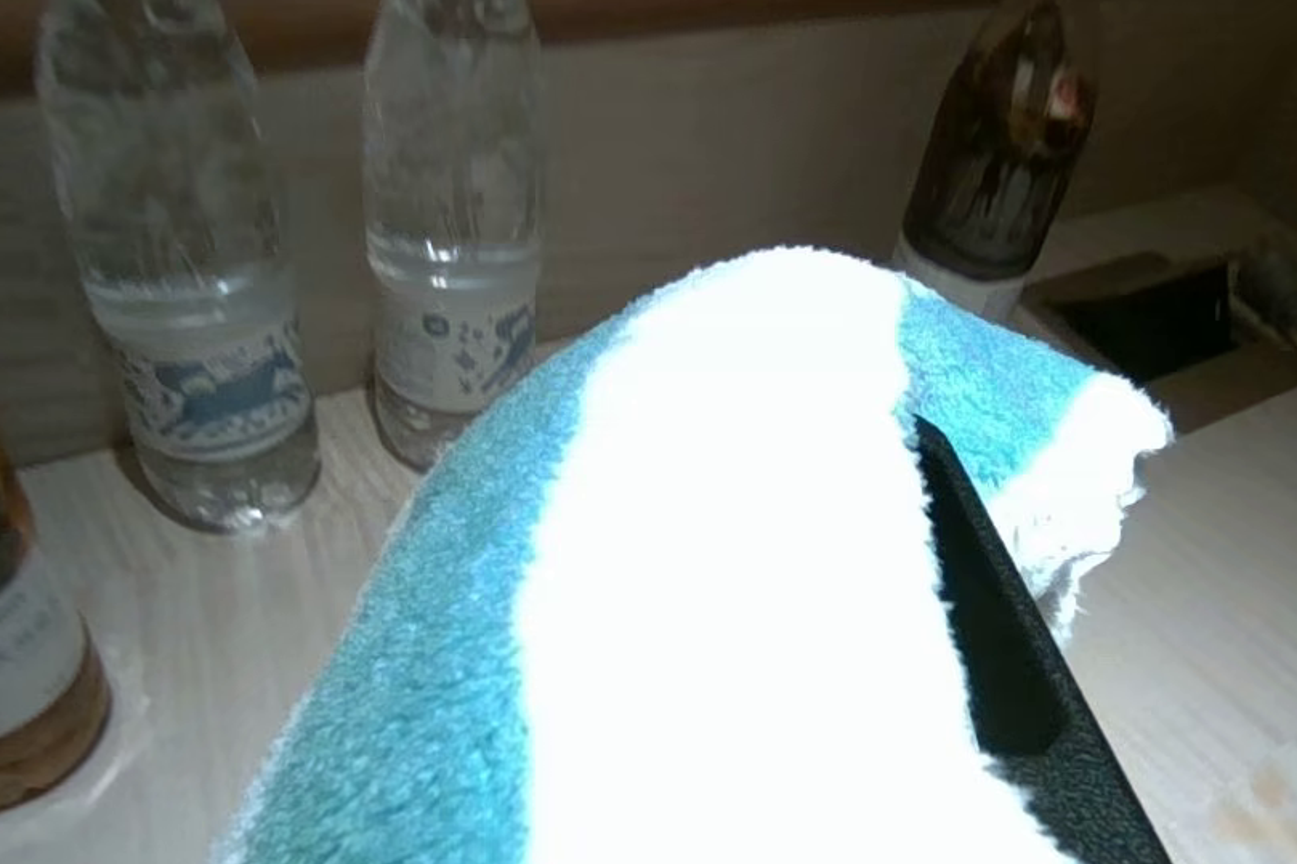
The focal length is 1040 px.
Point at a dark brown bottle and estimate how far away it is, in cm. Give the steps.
Position in the image: (1015, 114)
Edges: (952, 76), (1088, 129)
Span in the image = √((1088 - 952)² + (129 - 76)²) = 146 px
True span ≈ 5.9 cm
Distance from the camera = focal length · true span / span in the image = 1040 · 5.9 / 146 = 42.0 cm
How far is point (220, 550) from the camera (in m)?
0.40
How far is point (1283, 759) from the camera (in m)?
0.41
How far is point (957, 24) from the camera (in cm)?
51.8
